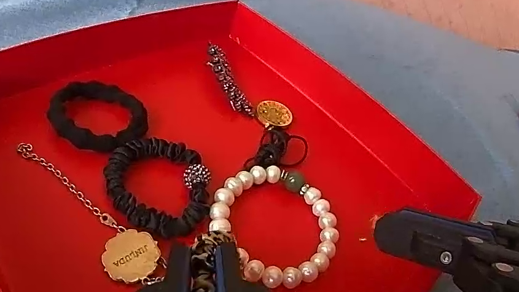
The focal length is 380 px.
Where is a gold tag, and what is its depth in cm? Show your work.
Location: (130, 257)
Endpoints: (107, 272), (154, 241)
Apparent size = √((154 - 107)² + (272 - 241)²) = 56 px
Physical size ≈ 2.4 cm
Distance = focal length × physical size / apparent size = 380 × 2.4 / 56 = 16.3 cm
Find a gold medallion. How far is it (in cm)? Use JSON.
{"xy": [273, 113], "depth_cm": 24.3}
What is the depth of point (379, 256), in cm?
18.6
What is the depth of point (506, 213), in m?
0.230
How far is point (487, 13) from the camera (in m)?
0.496
